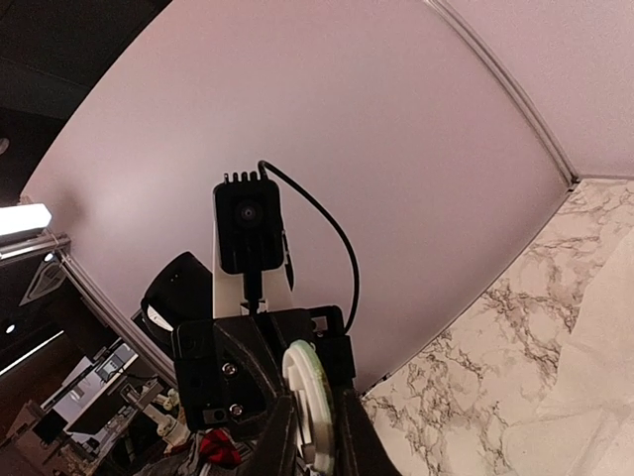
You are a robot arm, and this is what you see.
[request] For the surface at (403, 426) and the surface at (58, 63), whose distance to the camera is larger?
[reply] surface at (58, 63)
[request] Estimate depth: the surface at (454, 289). In millimeters, please. Leave out the unit.
[reply] 702
[request] Is the surface at (151, 206) or the surface at (102, 351) the nearer one?
[reply] surface at (151, 206)
[request] Can you measure the surface at (58, 63) to the surface at (102, 351), in millimeters? Leave out the unit.
[reply] 2602
[request] Using depth, how far is the surface at (292, 420) from the surface at (403, 426), in millimeters? Leave out the unit.
[reply] 525
[request] Can you tell if the surface at (292, 420) is more than 50 mm away from the camera? True or false?
[reply] true
